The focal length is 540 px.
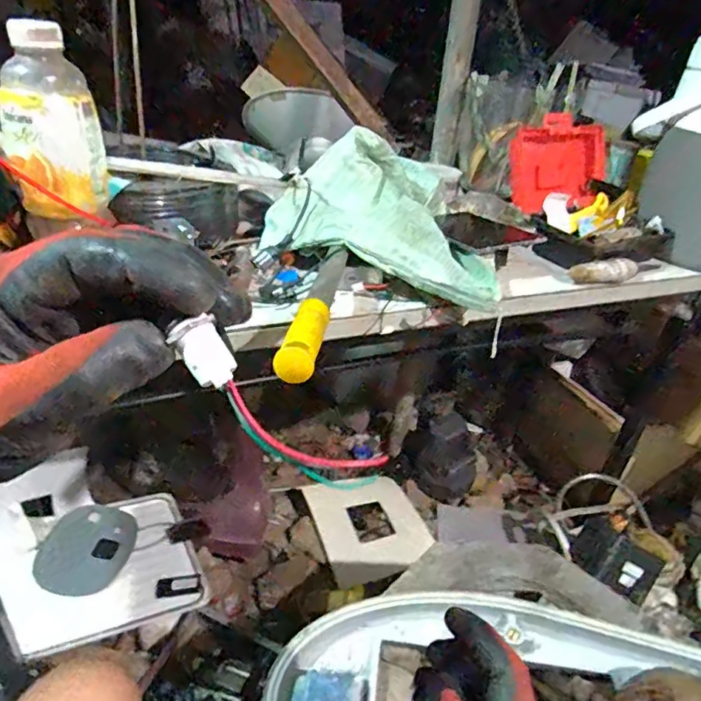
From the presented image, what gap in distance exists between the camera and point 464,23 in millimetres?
909

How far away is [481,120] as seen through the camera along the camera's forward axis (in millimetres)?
938

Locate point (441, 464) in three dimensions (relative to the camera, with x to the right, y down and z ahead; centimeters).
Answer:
(21.8, 27.3, 130.2)

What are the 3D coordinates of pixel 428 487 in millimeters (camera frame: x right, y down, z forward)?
(187, 329, 1300)

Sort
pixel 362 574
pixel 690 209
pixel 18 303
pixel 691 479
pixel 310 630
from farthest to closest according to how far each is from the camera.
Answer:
pixel 691 479 > pixel 362 574 > pixel 690 209 > pixel 310 630 > pixel 18 303

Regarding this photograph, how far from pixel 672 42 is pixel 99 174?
2.793ft

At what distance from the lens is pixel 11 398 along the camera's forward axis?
19.2 cm

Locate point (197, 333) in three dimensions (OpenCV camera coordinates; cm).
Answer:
(-5.9, -0.6, 20.8)

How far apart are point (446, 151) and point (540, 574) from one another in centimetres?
74.0

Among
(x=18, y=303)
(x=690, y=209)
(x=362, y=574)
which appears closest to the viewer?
(x=18, y=303)

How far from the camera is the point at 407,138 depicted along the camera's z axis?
1031 millimetres

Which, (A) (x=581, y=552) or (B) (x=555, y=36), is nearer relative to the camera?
(B) (x=555, y=36)

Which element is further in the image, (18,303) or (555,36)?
(555,36)

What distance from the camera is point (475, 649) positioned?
35.0 cm

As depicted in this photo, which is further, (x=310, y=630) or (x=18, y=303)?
(x=310, y=630)

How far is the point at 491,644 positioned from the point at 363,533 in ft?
2.908

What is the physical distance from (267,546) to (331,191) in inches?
29.49

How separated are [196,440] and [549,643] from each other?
83.9 centimetres

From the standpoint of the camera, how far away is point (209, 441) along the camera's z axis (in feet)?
4.032

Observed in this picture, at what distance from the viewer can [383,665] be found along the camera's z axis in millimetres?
626

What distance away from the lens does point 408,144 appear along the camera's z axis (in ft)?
3.376

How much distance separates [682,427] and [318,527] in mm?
772

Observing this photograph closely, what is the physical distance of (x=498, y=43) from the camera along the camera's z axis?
90.8 centimetres
